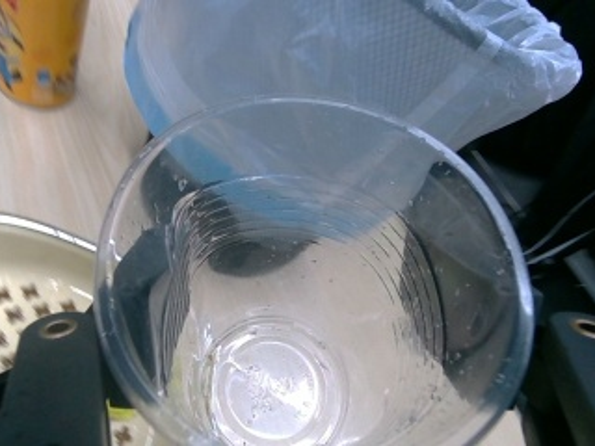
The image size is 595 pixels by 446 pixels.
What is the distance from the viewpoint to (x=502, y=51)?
181mm

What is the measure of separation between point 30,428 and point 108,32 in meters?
0.53

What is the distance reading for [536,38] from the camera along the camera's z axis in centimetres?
27.2

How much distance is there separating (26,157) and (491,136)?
2.36m

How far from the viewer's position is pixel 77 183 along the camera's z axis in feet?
1.09

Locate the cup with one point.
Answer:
(313, 307)

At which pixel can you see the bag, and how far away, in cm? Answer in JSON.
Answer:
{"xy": [350, 56], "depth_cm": 18.2}

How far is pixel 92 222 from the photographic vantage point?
1.051 feet

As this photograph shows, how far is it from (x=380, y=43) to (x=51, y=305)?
189 mm

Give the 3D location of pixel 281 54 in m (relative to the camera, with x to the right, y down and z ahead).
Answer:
(-0.008, -0.079, 0.189)

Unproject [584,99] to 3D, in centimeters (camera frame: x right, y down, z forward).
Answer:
(124.5, -54.0, 187.5)

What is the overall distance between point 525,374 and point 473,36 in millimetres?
149

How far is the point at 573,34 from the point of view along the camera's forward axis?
173.7 cm

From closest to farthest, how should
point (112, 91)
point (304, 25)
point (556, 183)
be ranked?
point (304, 25)
point (112, 91)
point (556, 183)

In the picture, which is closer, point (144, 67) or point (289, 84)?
point (289, 84)

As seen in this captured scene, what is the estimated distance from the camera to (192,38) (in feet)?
0.66

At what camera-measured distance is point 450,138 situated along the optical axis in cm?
21.8

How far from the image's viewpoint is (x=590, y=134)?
1849 mm

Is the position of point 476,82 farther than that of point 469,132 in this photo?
No
